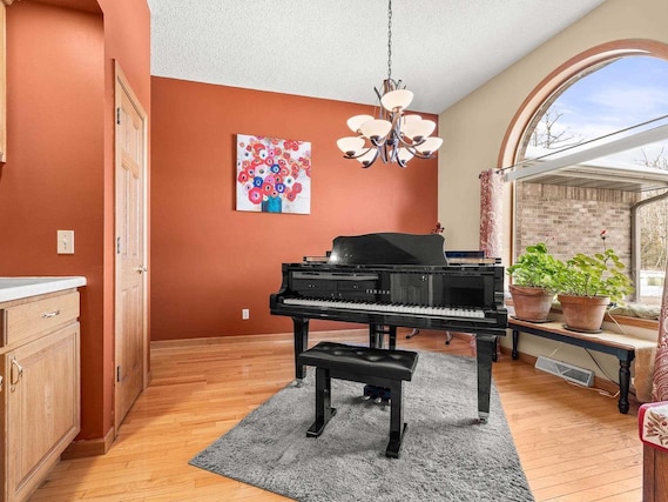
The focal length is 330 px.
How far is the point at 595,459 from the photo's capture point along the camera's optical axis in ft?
5.91

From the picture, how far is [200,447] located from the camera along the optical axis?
178 cm

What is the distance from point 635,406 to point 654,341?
1.54 feet

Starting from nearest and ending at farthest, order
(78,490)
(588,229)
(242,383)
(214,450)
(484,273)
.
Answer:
(78,490) → (214,450) → (484,273) → (242,383) → (588,229)

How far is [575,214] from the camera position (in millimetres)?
3356

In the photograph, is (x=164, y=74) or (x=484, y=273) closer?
(x=484, y=273)

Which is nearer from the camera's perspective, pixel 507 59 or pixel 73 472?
pixel 73 472

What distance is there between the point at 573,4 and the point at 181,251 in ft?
13.7

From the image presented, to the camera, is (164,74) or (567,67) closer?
(567,67)

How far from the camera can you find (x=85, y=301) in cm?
167

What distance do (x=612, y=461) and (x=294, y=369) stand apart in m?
2.18

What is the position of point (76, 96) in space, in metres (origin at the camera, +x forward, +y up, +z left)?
(1.65, 0.79, 1.33)

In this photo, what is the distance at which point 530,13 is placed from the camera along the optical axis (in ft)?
9.02

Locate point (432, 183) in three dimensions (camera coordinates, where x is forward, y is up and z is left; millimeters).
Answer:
(4694, 933, -1362)

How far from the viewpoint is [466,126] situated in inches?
166

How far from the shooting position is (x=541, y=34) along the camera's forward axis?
3.04 metres

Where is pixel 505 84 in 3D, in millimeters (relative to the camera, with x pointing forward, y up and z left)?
(3630, 1781, -1820)

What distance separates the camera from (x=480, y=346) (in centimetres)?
206

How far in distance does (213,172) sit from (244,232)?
30.2 inches

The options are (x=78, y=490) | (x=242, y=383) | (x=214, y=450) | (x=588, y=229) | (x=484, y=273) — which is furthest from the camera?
(x=588, y=229)

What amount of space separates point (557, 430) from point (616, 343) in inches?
31.1

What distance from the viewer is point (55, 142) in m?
1.62

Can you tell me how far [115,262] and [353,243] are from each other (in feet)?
5.18
